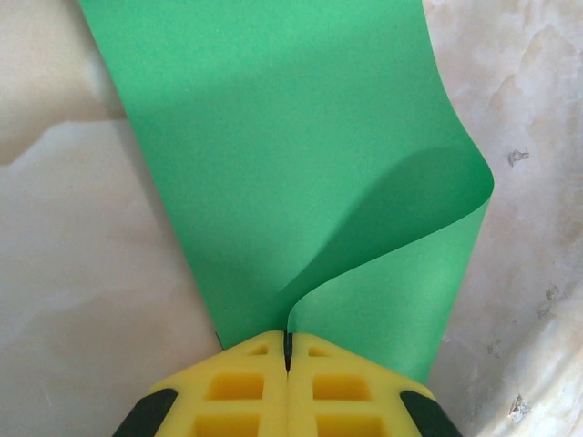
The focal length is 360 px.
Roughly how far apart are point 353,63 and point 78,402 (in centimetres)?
10.4

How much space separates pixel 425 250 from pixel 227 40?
8.2 centimetres

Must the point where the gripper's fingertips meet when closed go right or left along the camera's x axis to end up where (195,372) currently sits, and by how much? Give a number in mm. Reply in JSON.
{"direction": "left", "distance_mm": 18}

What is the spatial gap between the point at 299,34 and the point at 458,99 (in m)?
0.065

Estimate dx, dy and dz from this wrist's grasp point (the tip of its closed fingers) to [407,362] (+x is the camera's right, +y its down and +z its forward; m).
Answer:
(0.038, 0.011, 0.019)

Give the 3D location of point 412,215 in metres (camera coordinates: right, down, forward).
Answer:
(0.040, -0.002, 0.112)

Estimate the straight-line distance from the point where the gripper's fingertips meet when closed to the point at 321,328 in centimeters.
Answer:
1.1

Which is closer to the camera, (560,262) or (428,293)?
(428,293)

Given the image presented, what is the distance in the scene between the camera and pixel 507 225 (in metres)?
0.143

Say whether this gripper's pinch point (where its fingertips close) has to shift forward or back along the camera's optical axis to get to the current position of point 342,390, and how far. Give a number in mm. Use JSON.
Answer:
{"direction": "back", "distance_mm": 21}

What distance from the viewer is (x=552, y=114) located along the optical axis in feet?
0.497

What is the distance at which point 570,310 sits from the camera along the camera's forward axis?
177 millimetres

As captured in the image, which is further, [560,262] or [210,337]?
[560,262]

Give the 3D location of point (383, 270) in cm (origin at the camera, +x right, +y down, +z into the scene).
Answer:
(2.8, 1.4, 10.4)

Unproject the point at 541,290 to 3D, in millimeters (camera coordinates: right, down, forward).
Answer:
(117, 32, 162)

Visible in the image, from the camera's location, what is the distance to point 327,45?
0.092 m

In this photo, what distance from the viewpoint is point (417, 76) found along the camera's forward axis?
0.356 feet

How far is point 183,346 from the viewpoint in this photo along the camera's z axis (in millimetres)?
83

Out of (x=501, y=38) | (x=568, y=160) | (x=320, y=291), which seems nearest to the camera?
(x=320, y=291)

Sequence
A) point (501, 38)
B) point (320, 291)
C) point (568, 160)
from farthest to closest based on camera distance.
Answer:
1. point (568, 160)
2. point (501, 38)
3. point (320, 291)

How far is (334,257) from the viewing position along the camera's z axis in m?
0.099

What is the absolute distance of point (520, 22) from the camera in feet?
0.440

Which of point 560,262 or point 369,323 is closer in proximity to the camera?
point 369,323

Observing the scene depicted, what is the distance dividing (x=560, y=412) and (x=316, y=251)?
18.3 cm

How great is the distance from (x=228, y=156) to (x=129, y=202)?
0.93 inches

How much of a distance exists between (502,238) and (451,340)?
0.150ft

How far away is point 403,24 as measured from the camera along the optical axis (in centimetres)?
10.4
